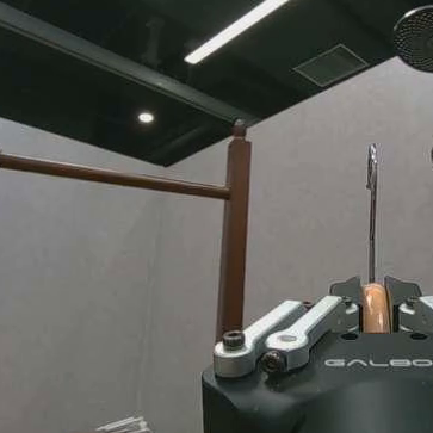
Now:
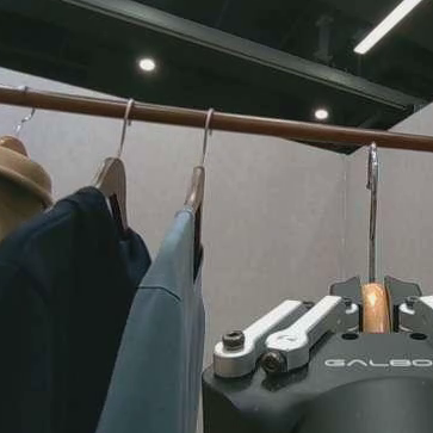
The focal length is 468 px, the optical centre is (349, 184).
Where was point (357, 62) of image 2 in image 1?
[187, 71]
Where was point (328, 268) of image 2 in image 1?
[135, 277]
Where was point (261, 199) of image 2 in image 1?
[64, 208]
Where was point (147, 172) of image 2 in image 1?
out of view
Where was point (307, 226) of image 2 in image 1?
[114, 237]
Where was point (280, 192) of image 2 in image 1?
[87, 201]
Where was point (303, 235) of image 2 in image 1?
[110, 246]
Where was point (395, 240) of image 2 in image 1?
[204, 254]
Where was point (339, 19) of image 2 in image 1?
[171, 25]
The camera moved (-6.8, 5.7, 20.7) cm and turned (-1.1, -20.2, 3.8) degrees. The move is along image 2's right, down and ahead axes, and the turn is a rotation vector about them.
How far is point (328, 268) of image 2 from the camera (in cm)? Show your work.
Match in image 1: (135, 277)
Lens distortion: small
Without the rotation = (135, 277) rotated by (1.1, 20.2, -3.8) degrees = (319, 268)
Shift in x = 319 - 328 = -9 px, too small to triangulate
Estimated depth: about 249.5 cm
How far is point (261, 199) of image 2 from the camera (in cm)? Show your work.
Match in image 1: (64, 208)
Lens distortion: small
Without the rotation = (64, 208) rotated by (1.1, 20.2, -3.8) degrees = (258, 208)
Shift in y = 208 - 199 = 9 px, too small to triangulate
Estimated depth: about 243.2 cm
